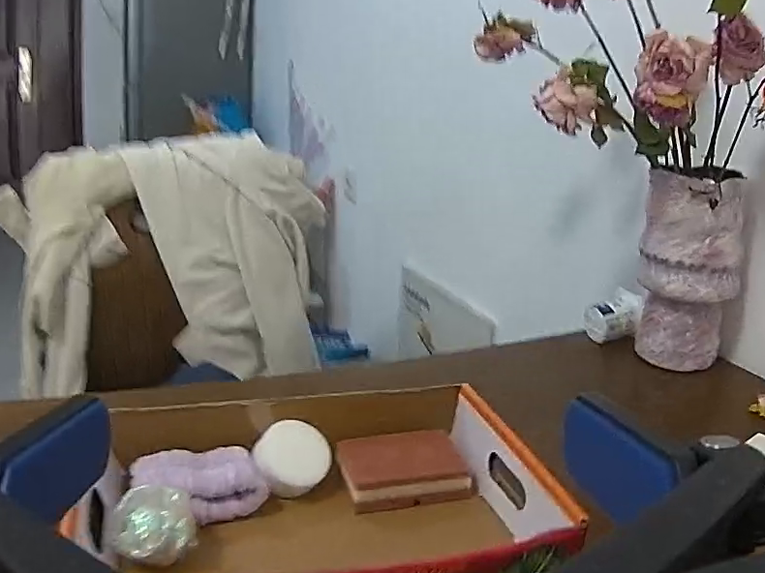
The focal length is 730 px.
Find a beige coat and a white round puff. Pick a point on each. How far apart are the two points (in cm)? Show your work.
Beige coat: at (189, 265), depth ≈ 122.4 cm
White round puff: at (292, 456), depth ≈ 54.9 cm
Offset in the image plane ≈ 24.8 cm
Depth offset = 122.4 − 54.9 = 67.5 cm
Straight-line distance = √(offset in the image plane² + depth offset²) = √(24.8² + 67.5²) = 71.9 cm
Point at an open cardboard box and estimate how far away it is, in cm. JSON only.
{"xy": [523, 488], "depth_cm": 49.6}
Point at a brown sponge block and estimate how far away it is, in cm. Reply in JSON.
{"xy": [407, 470], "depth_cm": 55.0}
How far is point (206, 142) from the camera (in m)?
1.278
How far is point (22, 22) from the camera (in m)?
4.255
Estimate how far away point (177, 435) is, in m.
0.571
